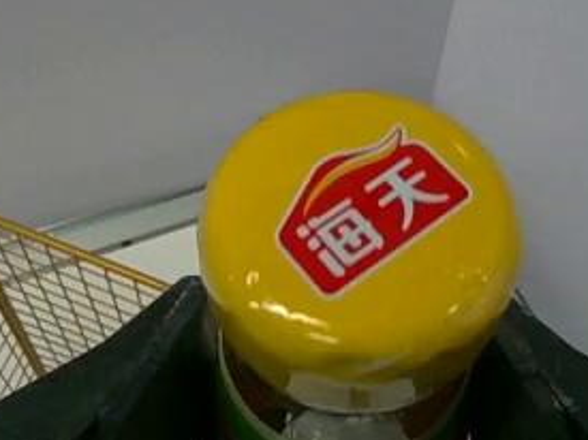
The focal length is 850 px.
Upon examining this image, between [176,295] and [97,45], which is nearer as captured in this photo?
[176,295]

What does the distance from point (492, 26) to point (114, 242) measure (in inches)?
11.89

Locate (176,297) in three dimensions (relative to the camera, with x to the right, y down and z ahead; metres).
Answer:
(-0.018, 0.012, 0.135)

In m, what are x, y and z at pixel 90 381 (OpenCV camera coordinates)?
(-0.023, 0.018, 0.099)

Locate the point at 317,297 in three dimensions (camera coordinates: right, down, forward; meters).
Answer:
(0.002, 0.008, 0.087)

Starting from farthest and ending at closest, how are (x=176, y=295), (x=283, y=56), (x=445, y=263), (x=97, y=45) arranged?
(x=283, y=56), (x=97, y=45), (x=176, y=295), (x=445, y=263)

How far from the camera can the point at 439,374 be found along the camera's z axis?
9.2cm

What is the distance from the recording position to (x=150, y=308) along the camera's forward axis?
0.129m

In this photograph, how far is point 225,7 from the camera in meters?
0.513

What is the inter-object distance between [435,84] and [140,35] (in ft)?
0.830

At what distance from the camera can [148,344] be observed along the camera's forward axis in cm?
11.3

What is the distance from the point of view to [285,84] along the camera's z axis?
592 millimetres

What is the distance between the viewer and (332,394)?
9.2 centimetres

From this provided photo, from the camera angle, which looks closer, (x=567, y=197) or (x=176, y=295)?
(x=176, y=295)

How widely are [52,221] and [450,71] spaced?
31.2 centimetres

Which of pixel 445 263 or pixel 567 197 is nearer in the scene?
pixel 445 263

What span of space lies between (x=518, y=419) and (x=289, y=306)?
3.0cm

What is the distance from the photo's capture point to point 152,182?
62.1cm

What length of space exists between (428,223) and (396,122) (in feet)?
0.049

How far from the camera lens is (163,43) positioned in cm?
51.9

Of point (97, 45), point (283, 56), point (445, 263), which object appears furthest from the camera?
point (283, 56)

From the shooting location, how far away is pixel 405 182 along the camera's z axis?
0.311 ft

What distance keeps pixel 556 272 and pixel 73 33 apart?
351 millimetres
